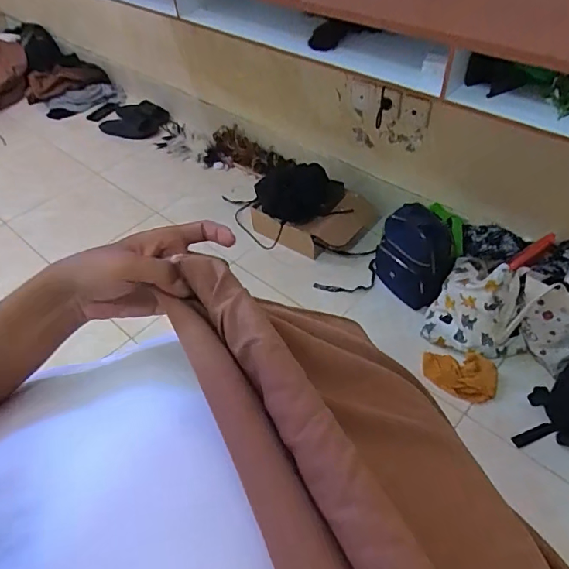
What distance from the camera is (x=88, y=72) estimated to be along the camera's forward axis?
2140mm

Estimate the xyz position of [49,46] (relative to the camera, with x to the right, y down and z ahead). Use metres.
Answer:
(-1.106, -1.119, 2.138)

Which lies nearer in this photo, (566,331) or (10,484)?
(10,484)

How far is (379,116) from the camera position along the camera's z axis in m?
1.304

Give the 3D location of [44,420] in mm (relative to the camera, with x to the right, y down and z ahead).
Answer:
(-178, 101, 333)

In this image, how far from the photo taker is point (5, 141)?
6.066 ft

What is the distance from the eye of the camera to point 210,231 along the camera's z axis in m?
0.377

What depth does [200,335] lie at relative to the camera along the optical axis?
33.0 cm

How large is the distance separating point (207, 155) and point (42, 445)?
1.609 meters

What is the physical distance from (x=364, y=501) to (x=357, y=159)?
1397 millimetres

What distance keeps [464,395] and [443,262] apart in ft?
1.072

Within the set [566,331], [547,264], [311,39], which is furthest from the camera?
[547,264]

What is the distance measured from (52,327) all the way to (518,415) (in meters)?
1.037

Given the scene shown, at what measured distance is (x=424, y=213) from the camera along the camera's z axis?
3.843ft

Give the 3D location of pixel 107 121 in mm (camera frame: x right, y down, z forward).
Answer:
(-767, -702, 1972)

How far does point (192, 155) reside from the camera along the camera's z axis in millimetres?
1808

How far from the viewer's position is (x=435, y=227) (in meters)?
1.142

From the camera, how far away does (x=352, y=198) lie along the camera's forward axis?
57.04 inches

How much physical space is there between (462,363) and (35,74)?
2144 mm

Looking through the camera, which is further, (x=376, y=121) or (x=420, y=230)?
(x=376, y=121)

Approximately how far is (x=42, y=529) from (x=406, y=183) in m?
1.377

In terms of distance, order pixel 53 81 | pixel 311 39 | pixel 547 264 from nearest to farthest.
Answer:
pixel 311 39, pixel 547 264, pixel 53 81

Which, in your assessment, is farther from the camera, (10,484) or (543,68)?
(543,68)
